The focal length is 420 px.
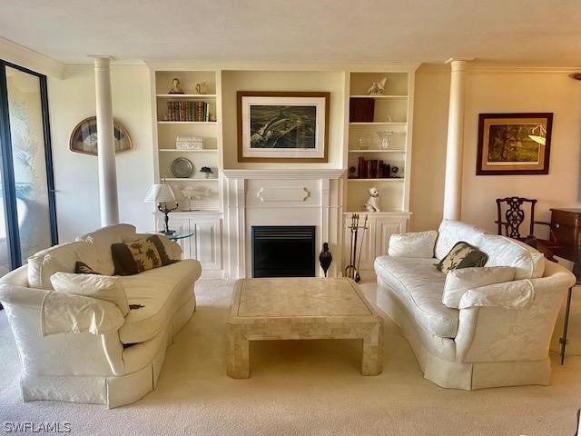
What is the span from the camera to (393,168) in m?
5.12

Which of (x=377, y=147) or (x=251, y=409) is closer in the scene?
(x=251, y=409)

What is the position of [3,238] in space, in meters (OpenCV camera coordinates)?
(-2.86, 0.20, 4.14)

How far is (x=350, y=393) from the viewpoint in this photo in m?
2.55

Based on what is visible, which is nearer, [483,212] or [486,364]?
[486,364]

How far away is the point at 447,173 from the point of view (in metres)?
4.78

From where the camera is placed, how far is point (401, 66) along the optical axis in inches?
188

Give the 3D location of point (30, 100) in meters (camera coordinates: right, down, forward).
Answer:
(-2.90, -1.31, 4.64)

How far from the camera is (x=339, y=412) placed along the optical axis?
7.73 feet

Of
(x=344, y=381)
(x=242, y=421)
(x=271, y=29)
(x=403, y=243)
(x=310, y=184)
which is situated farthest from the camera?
(x=310, y=184)

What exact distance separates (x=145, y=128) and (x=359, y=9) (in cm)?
304

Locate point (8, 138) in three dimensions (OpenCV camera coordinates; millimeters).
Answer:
(-2783, -784, 4105)

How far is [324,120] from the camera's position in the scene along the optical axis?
504 centimetres

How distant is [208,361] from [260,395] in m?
0.60

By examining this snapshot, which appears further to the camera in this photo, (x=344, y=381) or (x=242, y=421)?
(x=344, y=381)

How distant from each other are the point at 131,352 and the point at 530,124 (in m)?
5.09

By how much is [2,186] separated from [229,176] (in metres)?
2.25

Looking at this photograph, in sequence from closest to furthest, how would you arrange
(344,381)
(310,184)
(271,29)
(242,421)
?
1. (242,421)
2. (344,381)
3. (271,29)
4. (310,184)

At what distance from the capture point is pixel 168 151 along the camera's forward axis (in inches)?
195

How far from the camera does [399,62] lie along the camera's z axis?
4691mm

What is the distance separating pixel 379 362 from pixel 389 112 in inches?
132

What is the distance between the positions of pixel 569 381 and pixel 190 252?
151 inches

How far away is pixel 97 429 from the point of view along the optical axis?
7.22ft
